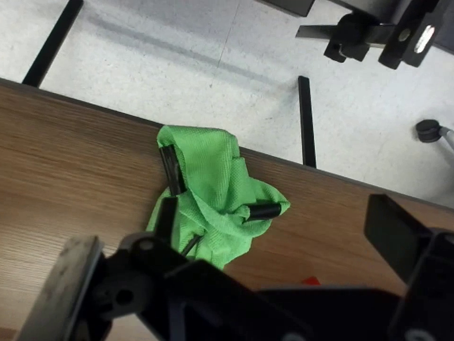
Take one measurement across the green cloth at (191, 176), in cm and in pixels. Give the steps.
Real size ≈ 15.3 cm
Edge pixels: (158, 136), (249, 247)
Apparent size = √((249 − 158)² + (247 − 136)²) = 144 px
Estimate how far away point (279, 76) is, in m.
1.07
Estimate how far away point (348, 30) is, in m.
0.31
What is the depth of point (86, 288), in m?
0.09
